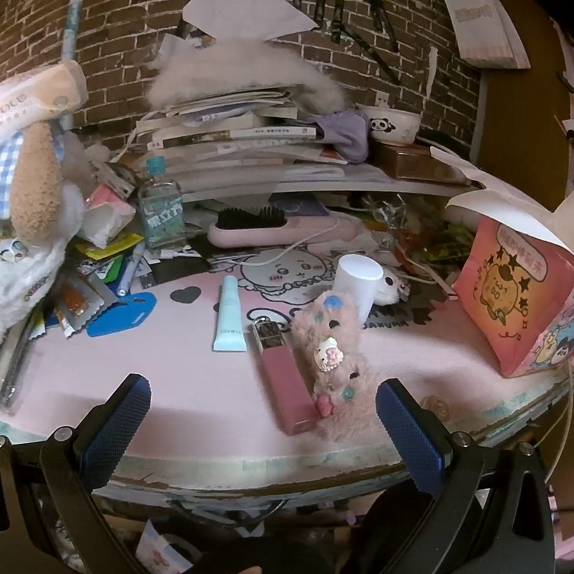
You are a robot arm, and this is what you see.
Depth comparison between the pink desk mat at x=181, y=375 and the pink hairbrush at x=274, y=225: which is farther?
The pink hairbrush is farther.
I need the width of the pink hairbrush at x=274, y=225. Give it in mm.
About 44mm.
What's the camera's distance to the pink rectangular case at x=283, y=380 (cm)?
About 16cm.
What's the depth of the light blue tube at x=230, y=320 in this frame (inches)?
Somewhere near 8in.
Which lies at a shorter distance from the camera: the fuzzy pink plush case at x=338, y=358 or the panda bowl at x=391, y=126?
It looks like the fuzzy pink plush case is nearer.
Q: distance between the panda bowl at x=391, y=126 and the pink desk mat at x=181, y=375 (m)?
I get 0.44m.
